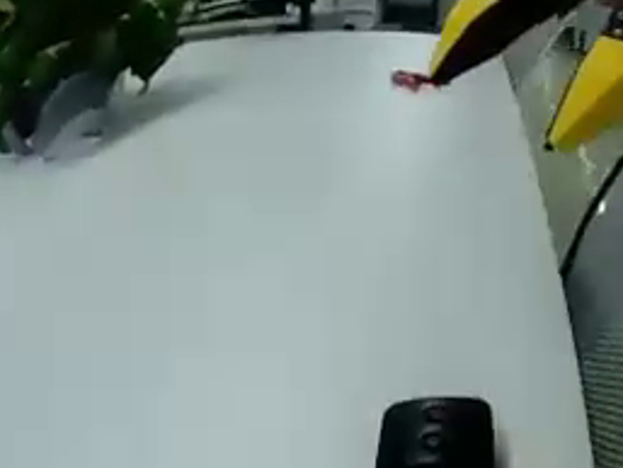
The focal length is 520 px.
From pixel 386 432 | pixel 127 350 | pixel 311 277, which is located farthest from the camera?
pixel 311 277

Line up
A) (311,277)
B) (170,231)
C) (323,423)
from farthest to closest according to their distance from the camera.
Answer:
(170,231), (311,277), (323,423)

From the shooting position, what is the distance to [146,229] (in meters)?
0.327

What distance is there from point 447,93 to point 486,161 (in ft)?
0.879

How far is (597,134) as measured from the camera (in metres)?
0.154

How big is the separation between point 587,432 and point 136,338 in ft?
0.642

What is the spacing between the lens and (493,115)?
54.1 cm

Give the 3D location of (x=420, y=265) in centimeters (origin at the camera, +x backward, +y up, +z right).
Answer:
(-25.9, -1.6, 5.6)

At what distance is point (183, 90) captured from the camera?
29.43 inches

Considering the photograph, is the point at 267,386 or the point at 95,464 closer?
the point at 95,464

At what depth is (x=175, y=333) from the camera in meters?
0.224

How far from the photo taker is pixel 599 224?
241mm

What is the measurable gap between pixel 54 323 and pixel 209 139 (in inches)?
11.13

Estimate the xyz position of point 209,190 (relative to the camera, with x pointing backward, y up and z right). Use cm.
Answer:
(-37.0, 3.4, -7.4)

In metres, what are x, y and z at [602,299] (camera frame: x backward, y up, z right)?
(-0.207, -0.024, 0.132)

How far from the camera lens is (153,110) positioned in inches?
25.70

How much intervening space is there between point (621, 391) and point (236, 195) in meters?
0.273

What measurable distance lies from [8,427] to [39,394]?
2.2 cm

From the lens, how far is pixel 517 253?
0.268 meters

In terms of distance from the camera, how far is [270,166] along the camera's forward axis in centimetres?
40.5

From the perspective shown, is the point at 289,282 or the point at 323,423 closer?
the point at 323,423

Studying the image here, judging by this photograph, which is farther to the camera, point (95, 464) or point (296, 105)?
point (296, 105)

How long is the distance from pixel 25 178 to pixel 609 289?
1.762ft
